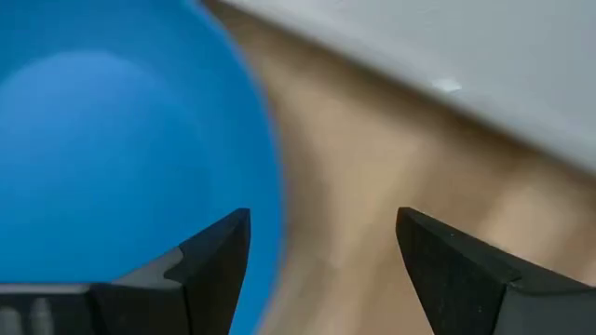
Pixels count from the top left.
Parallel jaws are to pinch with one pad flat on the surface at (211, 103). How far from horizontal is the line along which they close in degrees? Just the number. 76
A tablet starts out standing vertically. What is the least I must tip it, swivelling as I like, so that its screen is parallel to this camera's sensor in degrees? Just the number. 80
